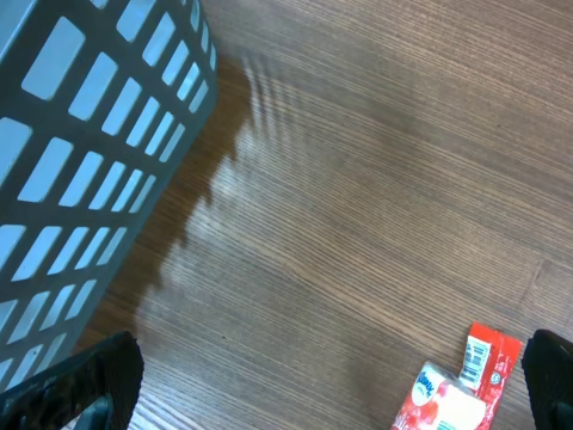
Does the end effector need a leftward or rightward shift to align with the red stick packet?
right
What's the distance from my viewpoint to the red stick packet? Give it in millimetres. Just the number.
270
From the end effector's own viewpoint, up or down to point at the red stick packet?
down
